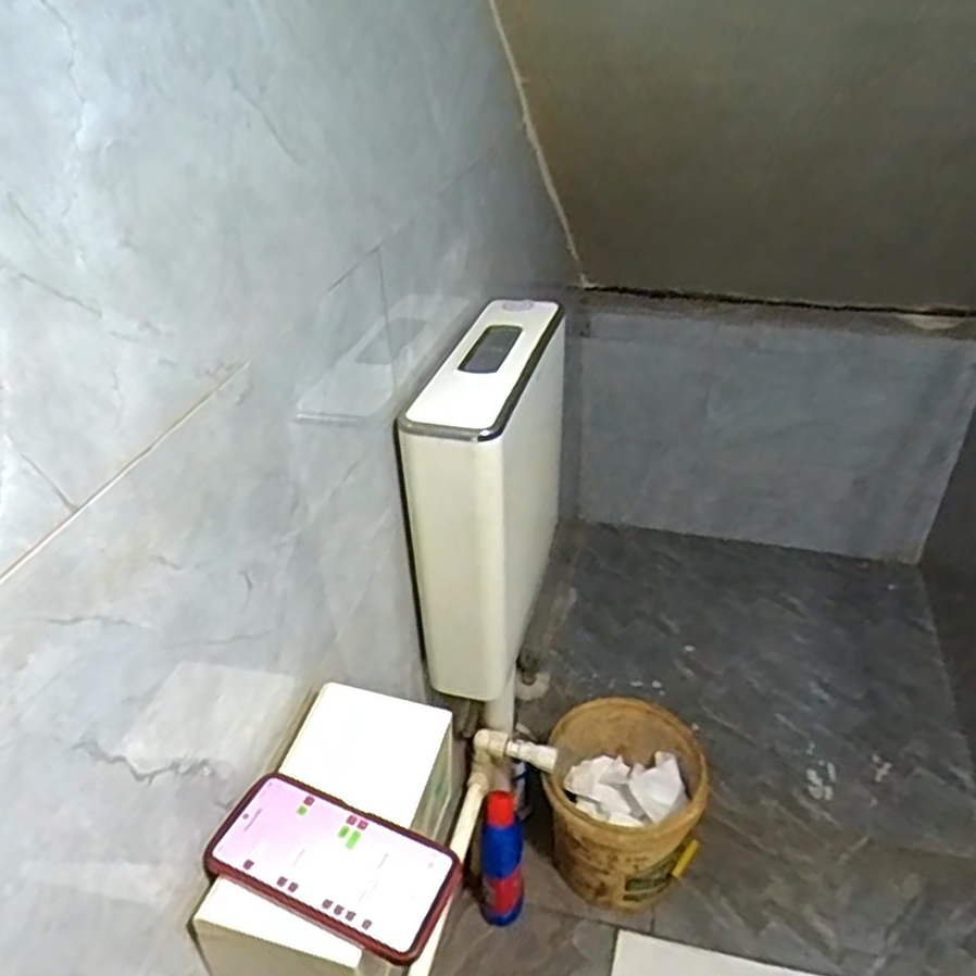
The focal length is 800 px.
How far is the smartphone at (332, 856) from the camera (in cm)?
54.7
